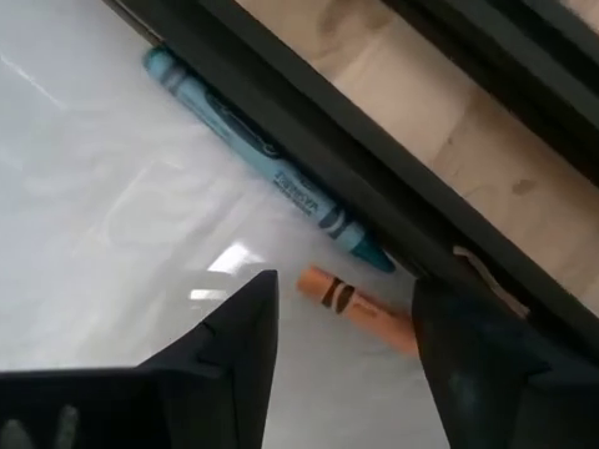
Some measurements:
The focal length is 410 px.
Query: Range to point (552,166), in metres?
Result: 0.118 metres
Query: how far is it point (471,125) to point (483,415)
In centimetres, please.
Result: 8.4 centimetres
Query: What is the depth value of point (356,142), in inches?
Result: 4.3 inches
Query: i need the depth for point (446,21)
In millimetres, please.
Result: 111 millimetres
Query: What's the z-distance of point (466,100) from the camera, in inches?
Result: 4.8 inches
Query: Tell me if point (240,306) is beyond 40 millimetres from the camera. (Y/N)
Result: Y
